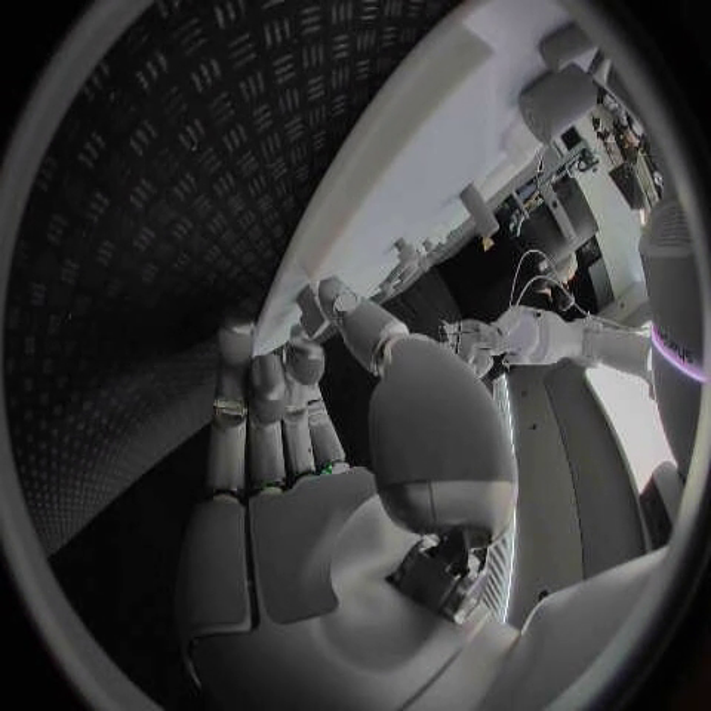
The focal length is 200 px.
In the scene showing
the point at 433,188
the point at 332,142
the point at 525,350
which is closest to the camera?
the point at 332,142

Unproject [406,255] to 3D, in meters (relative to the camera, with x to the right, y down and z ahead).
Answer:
(0.039, -0.055, 0.128)

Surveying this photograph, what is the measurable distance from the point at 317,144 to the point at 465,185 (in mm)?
125

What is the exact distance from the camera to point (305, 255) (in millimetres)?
86

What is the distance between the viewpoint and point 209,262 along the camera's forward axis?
0.203 feet

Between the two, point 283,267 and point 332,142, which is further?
point 283,267

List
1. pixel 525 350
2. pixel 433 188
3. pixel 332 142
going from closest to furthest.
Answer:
pixel 332 142 → pixel 433 188 → pixel 525 350

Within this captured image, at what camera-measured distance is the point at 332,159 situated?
6.3 cm

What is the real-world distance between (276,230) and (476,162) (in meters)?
0.123

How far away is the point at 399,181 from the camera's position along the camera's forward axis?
0.215ft

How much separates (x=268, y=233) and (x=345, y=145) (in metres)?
0.041

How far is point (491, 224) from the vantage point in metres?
0.116

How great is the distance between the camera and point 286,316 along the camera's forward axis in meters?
0.147

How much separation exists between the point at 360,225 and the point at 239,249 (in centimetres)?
5.1

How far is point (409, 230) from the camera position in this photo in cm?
13.1

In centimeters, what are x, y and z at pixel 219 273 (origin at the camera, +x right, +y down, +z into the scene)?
(-5.3, -2.7, 7.0)

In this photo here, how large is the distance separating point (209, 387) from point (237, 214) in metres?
0.142

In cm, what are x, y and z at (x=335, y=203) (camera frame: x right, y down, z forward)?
(-0.5, -4.7, 6.9)

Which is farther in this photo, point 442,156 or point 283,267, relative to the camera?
point 283,267

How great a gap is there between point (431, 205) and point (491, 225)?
51mm

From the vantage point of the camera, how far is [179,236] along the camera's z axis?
0.144 ft

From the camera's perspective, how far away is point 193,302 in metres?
0.069

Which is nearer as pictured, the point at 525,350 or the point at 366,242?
the point at 366,242
